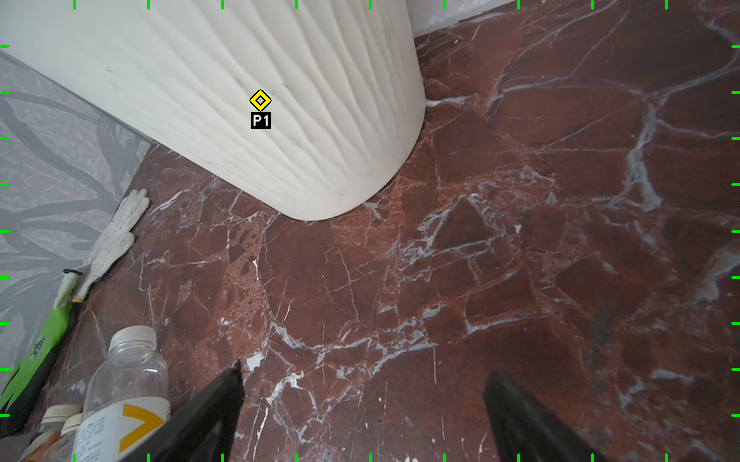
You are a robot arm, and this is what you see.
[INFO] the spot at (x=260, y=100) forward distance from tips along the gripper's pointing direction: 10.3 cm.
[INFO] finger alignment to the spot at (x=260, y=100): 5.5 cm to the left, then 8.4 cm up.
